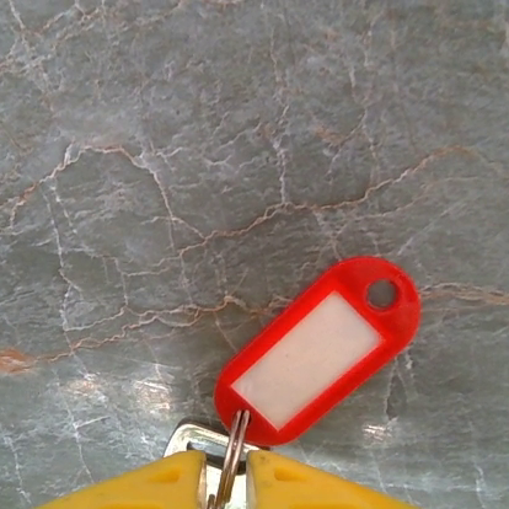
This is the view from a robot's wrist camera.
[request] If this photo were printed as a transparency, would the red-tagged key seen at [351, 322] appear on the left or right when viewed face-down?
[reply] left
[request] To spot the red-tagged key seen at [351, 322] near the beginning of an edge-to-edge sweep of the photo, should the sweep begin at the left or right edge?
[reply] right
